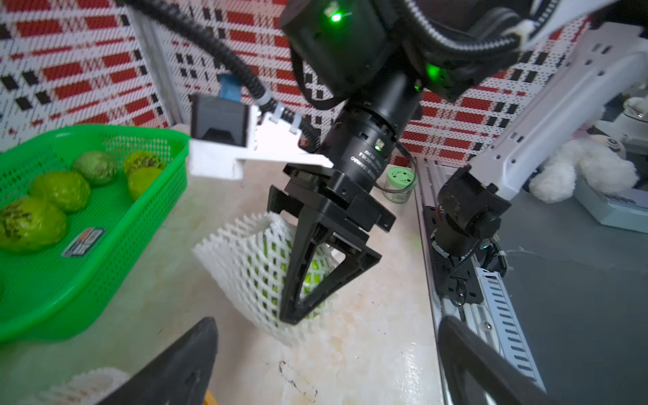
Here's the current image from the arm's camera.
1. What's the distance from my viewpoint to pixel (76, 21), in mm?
460 millimetres
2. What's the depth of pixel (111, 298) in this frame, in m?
0.318 metres
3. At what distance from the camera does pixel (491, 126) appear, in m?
0.584 metres
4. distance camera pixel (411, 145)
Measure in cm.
65.2 centimetres
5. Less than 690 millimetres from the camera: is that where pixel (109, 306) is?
yep
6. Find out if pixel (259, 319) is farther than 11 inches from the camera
nope
